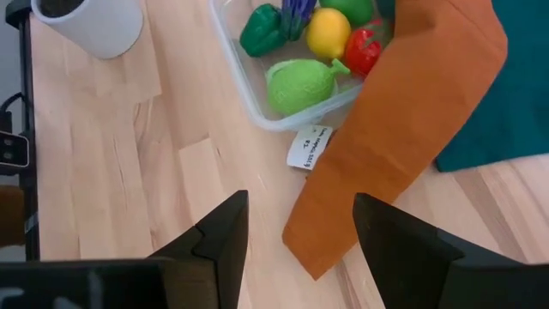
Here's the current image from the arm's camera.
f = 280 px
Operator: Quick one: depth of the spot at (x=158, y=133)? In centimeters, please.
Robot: 33.0 centimeters
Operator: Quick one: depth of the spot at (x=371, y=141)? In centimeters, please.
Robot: 21.1 centimeters
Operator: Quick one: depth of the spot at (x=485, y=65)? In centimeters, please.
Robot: 19.7 centimeters
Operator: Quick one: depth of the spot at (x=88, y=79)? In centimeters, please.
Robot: 37.7 centimeters
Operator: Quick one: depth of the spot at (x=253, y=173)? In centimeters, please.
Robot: 29.0 centimeters
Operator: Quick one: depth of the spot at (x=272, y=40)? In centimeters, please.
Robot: 28.2 centimeters
